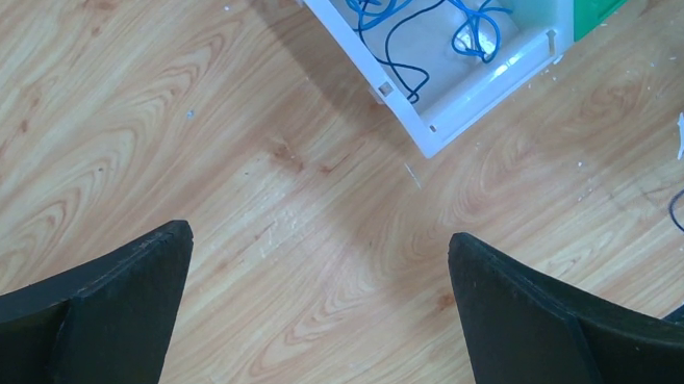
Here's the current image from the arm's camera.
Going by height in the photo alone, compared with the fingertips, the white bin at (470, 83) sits higher.
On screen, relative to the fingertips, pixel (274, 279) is lower.
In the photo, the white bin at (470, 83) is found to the right of the gripper.
